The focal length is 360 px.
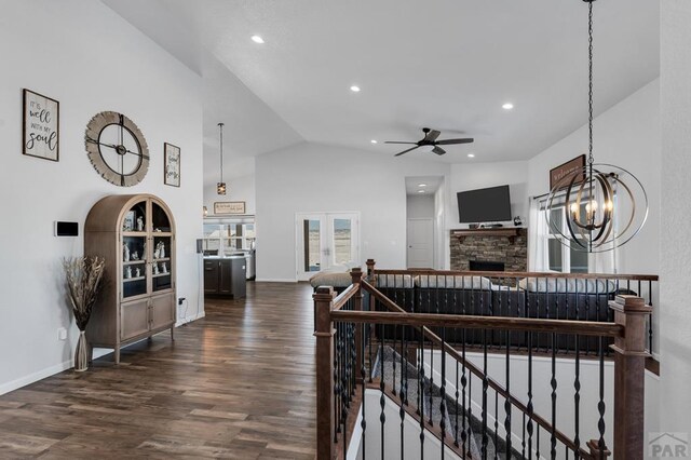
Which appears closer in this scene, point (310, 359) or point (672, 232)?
point (672, 232)

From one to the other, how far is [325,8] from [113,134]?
2810 millimetres

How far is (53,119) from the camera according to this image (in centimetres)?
346

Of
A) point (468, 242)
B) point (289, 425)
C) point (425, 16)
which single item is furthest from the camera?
point (468, 242)

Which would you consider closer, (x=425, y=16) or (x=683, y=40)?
(x=683, y=40)

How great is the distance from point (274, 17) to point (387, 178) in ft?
20.2

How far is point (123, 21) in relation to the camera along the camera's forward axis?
14.0 feet

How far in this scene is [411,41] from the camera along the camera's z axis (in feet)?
12.0

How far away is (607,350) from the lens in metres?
4.22

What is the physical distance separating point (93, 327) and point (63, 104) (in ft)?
7.56

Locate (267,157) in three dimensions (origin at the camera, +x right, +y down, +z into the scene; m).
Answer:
(-2.24, -2.08, 10.20)

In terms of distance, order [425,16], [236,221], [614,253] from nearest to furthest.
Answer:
[425,16] → [614,253] → [236,221]

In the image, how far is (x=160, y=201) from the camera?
14.3 ft

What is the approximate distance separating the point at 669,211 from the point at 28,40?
4880 mm

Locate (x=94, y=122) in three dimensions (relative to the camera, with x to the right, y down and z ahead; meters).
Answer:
(-2.74, -1.17, 3.90)

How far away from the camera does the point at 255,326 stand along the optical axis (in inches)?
205

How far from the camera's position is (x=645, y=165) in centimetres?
401

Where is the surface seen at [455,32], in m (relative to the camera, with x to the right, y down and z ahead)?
(1.04, -1.88, 3.40)

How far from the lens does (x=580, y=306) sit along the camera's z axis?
4.18 metres

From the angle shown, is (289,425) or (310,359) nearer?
(289,425)

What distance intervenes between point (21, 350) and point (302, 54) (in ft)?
13.8

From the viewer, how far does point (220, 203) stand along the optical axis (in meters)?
12.4

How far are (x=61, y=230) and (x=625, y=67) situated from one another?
5.91m
